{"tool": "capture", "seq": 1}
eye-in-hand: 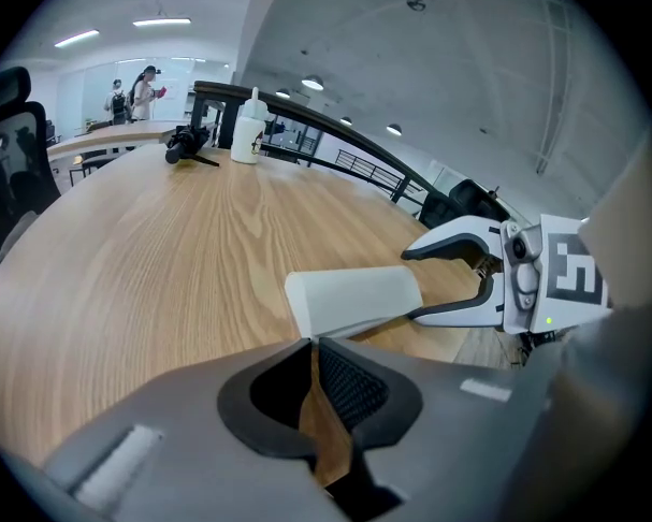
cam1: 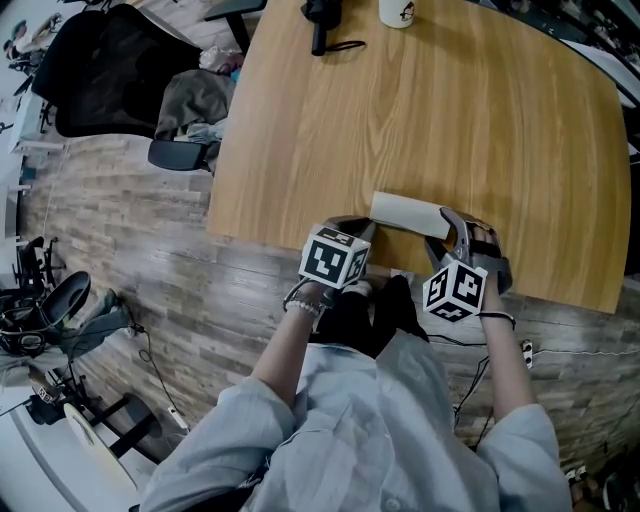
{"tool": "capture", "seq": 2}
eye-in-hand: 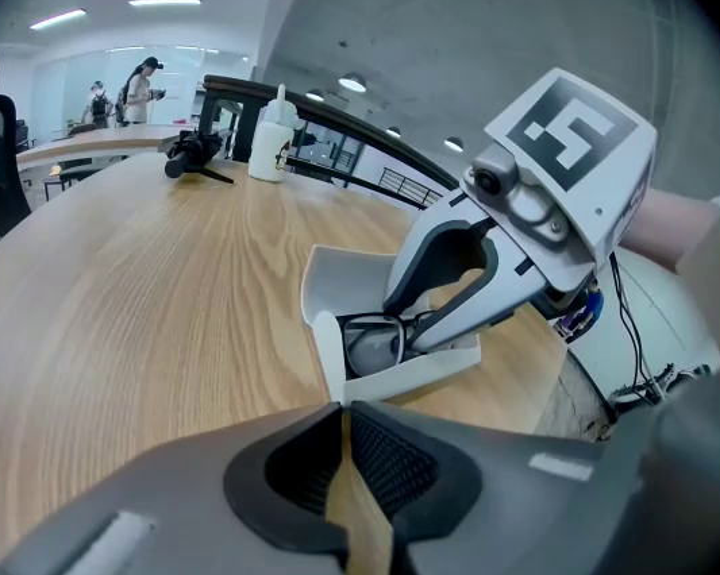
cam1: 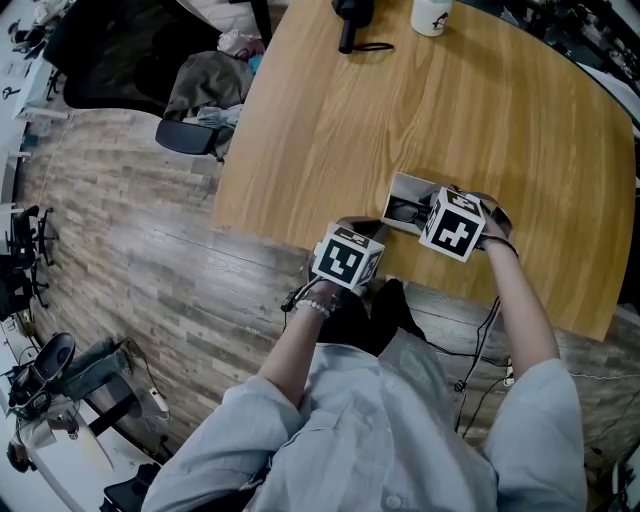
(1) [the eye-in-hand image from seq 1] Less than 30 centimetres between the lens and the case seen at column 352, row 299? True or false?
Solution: true
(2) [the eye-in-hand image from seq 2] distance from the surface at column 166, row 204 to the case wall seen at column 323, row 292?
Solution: 25.9 centimetres
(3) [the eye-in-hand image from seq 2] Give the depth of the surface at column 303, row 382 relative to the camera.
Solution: 11.4 centimetres
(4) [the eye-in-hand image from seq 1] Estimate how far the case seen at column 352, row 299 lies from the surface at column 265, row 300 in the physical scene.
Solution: 7.6 centimetres
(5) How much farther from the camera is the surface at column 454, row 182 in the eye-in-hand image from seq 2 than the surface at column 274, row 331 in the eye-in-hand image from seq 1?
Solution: 98.4 centimetres
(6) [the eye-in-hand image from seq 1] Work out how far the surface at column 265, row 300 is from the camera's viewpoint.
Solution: 13.1 centimetres
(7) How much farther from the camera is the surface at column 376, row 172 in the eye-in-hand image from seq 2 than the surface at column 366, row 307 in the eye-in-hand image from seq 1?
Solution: 563.3 centimetres
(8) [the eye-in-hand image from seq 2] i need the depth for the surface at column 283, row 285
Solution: 17.5 centimetres
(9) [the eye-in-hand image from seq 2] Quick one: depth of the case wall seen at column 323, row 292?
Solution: 15.8 centimetres
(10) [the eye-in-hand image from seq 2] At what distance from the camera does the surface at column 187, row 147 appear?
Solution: 27.9 centimetres
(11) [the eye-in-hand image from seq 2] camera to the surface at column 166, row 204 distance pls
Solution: 19.7 centimetres
